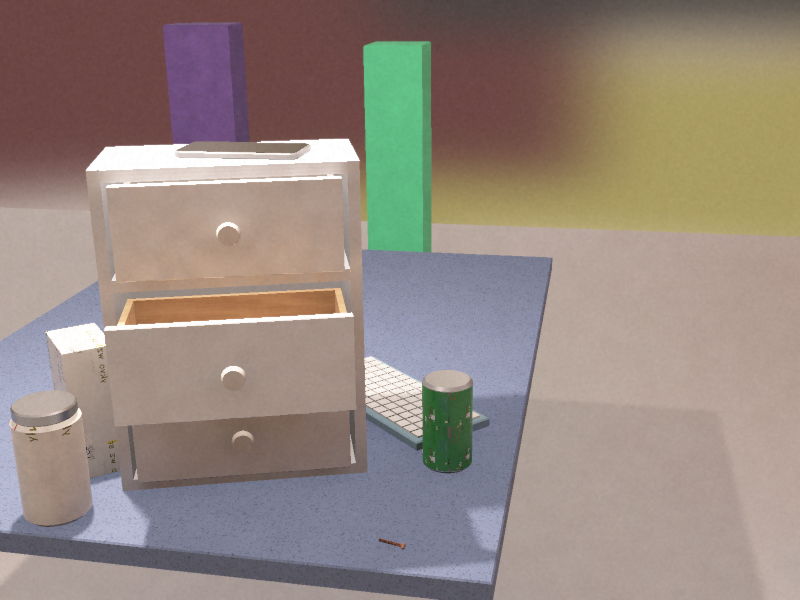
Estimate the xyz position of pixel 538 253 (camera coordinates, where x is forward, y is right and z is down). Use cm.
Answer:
(516.8, 73.0, -24.5)

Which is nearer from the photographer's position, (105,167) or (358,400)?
(105,167)

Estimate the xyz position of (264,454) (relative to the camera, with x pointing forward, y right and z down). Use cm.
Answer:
(124.6, -17.2, 19.6)

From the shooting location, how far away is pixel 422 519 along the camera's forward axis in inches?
46.26

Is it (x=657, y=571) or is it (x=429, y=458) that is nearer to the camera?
(x=429, y=458)

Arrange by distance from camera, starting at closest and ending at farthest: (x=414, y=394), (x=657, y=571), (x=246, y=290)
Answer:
(x=246, y=290), (x=414, y=394), (x=657, y=571)

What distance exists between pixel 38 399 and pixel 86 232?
477.7 centimetres

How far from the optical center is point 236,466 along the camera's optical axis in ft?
4.09

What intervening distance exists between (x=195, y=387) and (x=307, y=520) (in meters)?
0.22

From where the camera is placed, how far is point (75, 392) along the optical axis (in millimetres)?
1238

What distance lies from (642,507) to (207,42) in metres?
1.82

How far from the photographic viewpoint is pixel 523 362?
5.374 feet

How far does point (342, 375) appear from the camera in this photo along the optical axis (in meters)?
1.10

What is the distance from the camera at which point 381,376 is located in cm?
154.6

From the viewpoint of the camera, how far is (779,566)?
2.46 meters

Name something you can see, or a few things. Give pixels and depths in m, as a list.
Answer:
- box (90,388): 1.247 m
- jar (50,458): 1.136 m

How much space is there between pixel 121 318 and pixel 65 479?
0.20 m

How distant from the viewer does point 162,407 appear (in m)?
1.09
